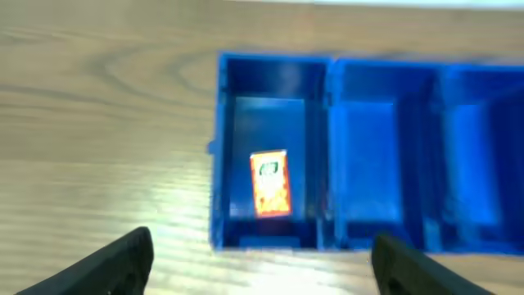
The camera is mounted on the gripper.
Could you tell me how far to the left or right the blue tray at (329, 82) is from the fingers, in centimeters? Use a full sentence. Seen from the wrist camera, the blue tray at (329, 82) is offset from the fingertips by 5 centimeters to the right.
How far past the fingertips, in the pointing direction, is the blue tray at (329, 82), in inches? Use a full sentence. In the pointing direction, the distance still to close between the jaws and the blue tray at (329, 82) is 6 inches.
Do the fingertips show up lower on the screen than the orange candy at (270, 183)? Yes.
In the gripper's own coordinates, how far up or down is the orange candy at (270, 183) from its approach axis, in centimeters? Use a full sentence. For the arm to point straight at the orange candy at (270, 183), its up/down shift in the gripper frame is 7 centimeters down.
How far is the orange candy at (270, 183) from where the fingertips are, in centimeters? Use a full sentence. From the end effector fingertips to the orange candy at (270, 183) it is 17 centimeters.
